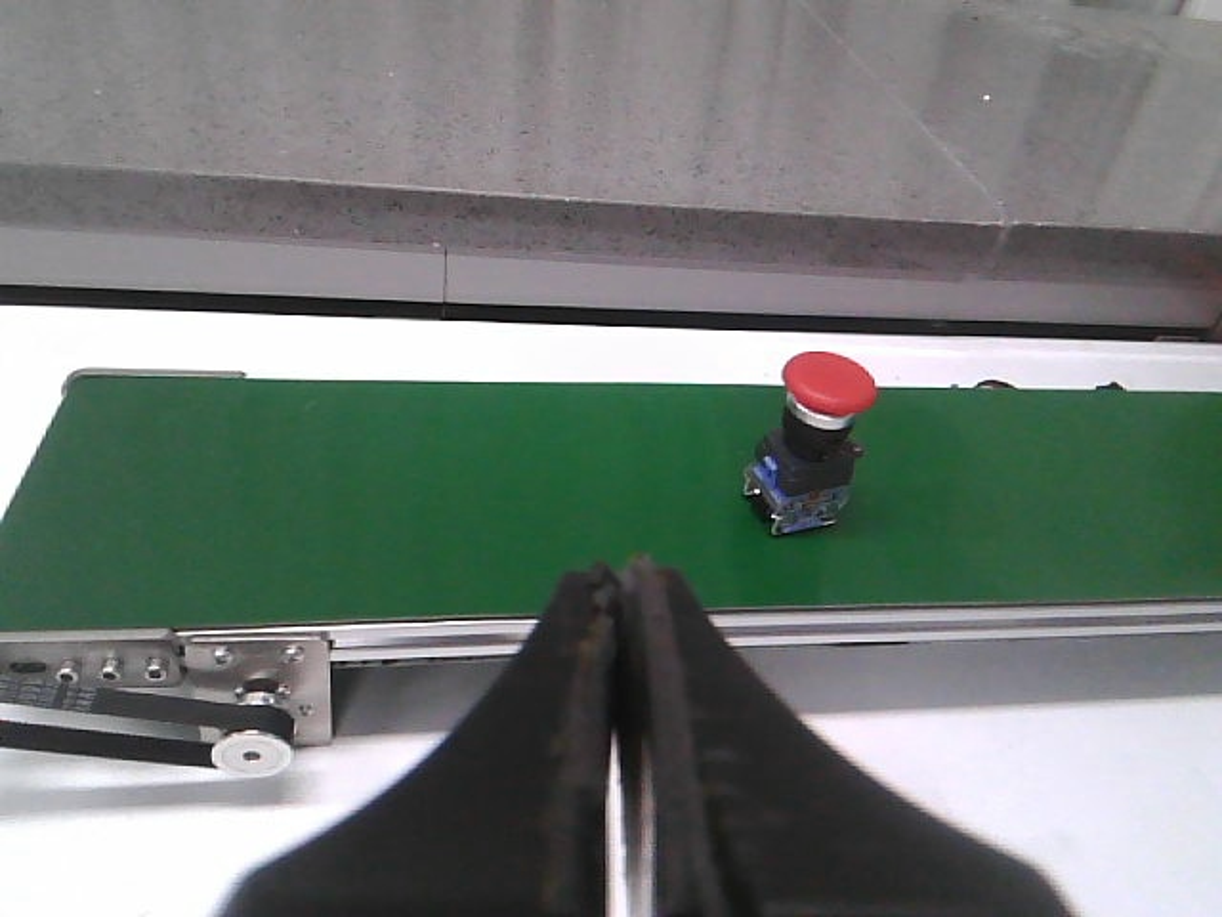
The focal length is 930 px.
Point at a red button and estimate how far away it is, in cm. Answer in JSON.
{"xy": [829, 383], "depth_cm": 37.1}
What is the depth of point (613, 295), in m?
0.642
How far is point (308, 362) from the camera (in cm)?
57.4
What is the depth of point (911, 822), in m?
0.066
